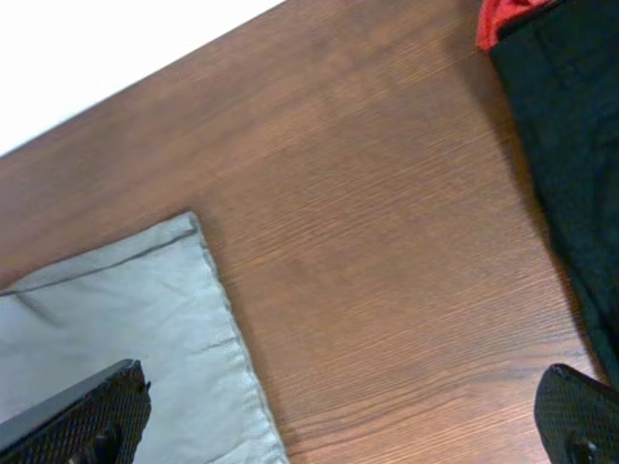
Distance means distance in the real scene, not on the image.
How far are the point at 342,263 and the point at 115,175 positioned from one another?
0.272 metres

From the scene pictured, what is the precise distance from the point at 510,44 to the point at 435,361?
0.934 ft

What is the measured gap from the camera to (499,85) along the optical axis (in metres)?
0.370

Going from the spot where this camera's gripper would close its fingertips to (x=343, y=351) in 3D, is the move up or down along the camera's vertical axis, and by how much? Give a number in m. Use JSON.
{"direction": "down", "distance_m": 0.072}

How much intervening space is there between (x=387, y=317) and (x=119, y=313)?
0.896ft

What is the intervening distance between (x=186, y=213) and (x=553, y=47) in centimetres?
37.5

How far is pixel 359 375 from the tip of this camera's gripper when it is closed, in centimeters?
29.0

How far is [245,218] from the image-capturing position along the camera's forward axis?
420mm

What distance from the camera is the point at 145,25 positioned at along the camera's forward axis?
1.361 feet

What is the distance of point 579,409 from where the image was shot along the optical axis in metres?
0.076

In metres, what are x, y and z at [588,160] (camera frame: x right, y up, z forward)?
(0.227, 0.058, 0.321)

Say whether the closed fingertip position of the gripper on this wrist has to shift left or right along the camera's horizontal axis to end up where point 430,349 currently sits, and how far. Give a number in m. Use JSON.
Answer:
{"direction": "right", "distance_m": 0.097}

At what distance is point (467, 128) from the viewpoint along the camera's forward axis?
0.372 metres

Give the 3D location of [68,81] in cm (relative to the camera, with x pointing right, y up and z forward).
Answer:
(-24.7, 15.5, 44.9)

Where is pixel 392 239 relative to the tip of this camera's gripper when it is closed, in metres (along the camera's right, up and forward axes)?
(0.069, 0.028, 0.282)

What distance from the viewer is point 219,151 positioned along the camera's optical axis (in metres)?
0.440

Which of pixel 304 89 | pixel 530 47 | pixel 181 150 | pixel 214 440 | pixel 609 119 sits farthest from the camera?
pixel 181 150

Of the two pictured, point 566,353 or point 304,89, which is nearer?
point 566,353

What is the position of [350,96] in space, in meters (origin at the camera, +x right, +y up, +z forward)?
(0.041, 0.134, 0.409)

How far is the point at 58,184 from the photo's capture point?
49.1cm

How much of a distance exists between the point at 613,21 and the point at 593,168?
0.413ft

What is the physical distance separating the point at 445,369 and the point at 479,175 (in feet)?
0.562

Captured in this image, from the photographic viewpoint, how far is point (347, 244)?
0.387m

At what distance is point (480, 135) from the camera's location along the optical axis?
14.47 inches

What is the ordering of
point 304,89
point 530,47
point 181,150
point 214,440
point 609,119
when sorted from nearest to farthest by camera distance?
point 609,119 < point 530,47 < point 214,440 < point 304,89 < point 181,150

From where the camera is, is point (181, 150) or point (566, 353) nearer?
point (566, 353)
